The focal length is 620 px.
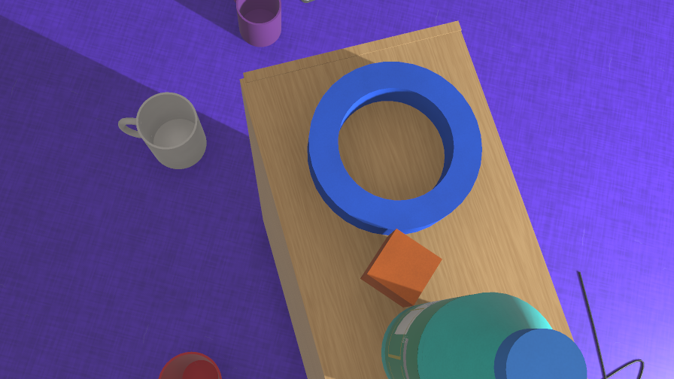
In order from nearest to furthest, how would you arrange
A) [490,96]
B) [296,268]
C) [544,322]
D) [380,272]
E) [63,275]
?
[544,322] → [380,272] → [296,268] → [63,275] → [490,96]

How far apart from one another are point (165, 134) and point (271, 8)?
276mm

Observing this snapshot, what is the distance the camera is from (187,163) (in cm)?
97.3

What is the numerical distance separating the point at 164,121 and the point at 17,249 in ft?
0.959

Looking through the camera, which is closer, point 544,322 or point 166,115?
point 544,322

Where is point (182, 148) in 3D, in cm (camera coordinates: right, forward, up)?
(-22.3, 89.9, 5.9)

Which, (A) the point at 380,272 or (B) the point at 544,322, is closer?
(B) the point at 544,322

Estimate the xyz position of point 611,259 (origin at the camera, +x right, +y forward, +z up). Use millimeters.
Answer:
(450, 1021, -114)

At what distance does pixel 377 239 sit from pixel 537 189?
0.695m

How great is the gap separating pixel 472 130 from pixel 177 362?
0.606 meters

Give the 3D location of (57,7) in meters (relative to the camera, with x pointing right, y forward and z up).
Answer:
(-0.463, 1.034, 0.302)

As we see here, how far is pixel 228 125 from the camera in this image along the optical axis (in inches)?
39.94

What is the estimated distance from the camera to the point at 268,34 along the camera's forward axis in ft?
3.324

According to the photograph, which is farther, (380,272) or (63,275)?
(63,275)

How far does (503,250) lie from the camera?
420 millimetres

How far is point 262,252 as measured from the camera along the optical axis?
0.975 m

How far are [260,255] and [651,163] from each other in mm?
679

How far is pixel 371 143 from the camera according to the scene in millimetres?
428

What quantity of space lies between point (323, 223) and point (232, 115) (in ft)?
2.110

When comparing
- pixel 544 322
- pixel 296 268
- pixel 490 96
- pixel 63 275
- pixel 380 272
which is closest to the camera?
pixel 544 322

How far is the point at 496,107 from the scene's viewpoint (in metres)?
1.063

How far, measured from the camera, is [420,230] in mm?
418

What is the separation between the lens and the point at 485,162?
0.432 m
